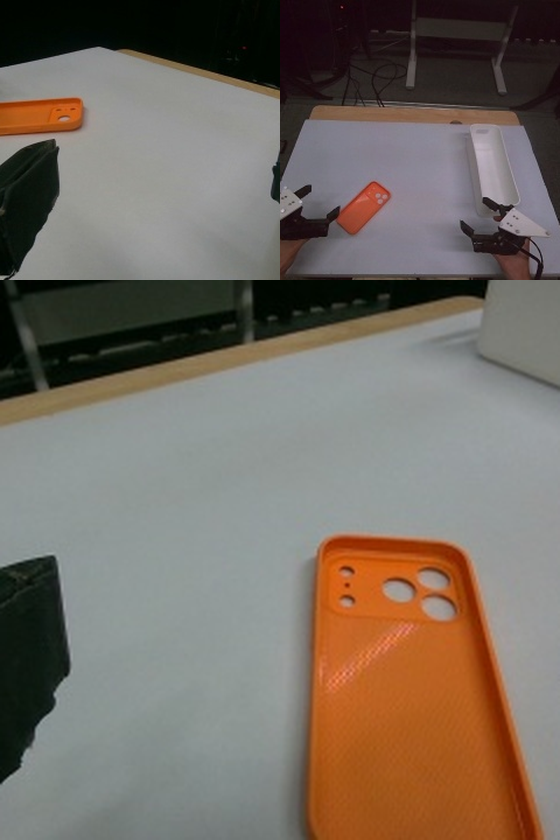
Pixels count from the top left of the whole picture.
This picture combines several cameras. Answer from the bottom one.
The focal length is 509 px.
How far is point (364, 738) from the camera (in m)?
0.192
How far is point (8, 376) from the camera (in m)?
1.739
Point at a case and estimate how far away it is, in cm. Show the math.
Pixel: (409, 678)
Opposite edges: (311, 687), (502, 687)
Apparent span = 502 - 311 = 191 px
Actual span ≈ 7.7 cm
Distance from the camera = focal length × actual span / apparent span = 509 × 7.7 / 191 = 20.5 cm
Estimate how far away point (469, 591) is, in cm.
24.5
